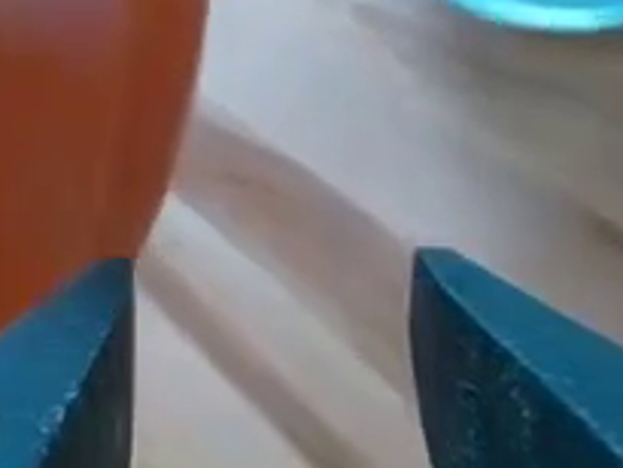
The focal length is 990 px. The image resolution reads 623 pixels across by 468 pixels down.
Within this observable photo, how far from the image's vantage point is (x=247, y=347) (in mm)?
405

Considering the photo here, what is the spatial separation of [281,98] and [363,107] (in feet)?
0.141

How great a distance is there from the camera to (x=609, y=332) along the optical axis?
32.8 centimetres

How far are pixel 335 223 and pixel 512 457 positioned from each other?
31.3 cm

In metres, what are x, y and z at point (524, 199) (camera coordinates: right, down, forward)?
(0.072, -0.013, 0.354)

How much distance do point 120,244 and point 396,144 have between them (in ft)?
0.778

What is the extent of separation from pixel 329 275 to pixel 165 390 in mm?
92

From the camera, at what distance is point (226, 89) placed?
44.3cm

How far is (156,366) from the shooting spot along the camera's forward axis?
42.9cm

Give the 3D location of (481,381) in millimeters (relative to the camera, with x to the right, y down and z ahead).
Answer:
(14, 12, 87)

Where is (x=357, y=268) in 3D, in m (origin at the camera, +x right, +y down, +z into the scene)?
(0.016, 0.013, 0.385)

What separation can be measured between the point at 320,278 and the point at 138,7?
25.9 cm

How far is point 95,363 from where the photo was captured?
0.078 metres

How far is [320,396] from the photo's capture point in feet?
1.249

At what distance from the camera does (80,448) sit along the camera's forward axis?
0.073 metres

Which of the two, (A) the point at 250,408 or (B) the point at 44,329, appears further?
(A) the point at 250,408

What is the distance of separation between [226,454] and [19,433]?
34.1 centimetres

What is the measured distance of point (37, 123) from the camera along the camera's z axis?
20.4 cm

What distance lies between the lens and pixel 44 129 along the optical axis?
0.201 m
